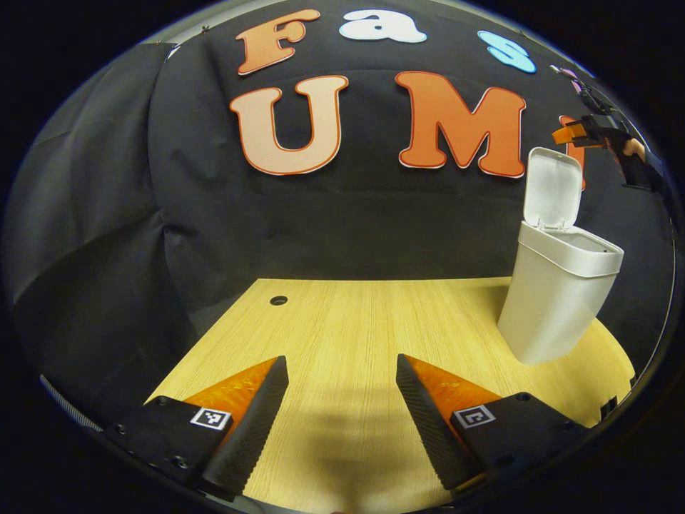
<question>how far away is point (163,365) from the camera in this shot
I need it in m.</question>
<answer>approx. 0.443 m</answer>
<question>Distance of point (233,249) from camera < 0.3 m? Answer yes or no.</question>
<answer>no</answer>
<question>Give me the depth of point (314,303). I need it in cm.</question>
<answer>approx. 60.1 cm</answer>
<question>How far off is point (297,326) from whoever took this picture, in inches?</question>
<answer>approx. 20.2 in</answer>
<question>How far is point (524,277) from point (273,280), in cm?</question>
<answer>approx. 70.5 cm</answer>
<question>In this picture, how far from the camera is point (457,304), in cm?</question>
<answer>approx. 56.0 cm</answer>
